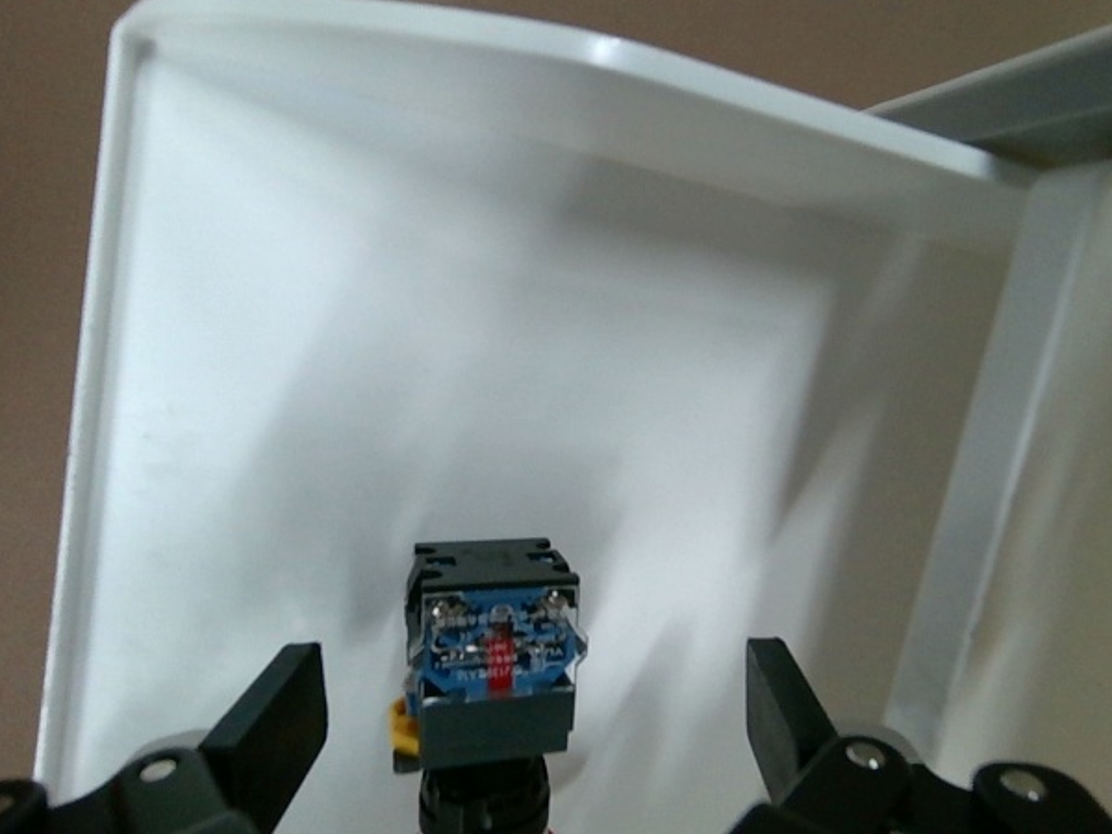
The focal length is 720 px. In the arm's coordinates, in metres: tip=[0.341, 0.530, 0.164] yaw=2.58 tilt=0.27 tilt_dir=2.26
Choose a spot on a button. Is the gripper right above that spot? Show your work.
Button: at (495, 660)
Spot straight below the gripper: (535, 653)
Offset right in the picture ~ -0.010 m
Offset up in the picture ~ 0.009 m
Picture right, in the arm's axes = (cos(yaw), sin(yaw)) = (cos(2.58), sin(2.58)) = (-0.846, 0.533)
Picture up, in the arm's axes = (-sin(yaw), cos(yaw)) = (-0.533, -0.846)
Move = offset right * picture right + offset up * picture up = -0.010 * (-0.846, 0.533) + 0.009 * (-0.533, -0.846) = (0.004, -0.013) m
Target = tip + move = (0.341, 0.530) + (0.004, -0.013) = (0.345, 0.517) m
Length of the move = sqrt(0.004**2 + (-0.013)**2) = 0.014 m
Lined up (within 0.02 m)? 0.014 < 0.02, so yes
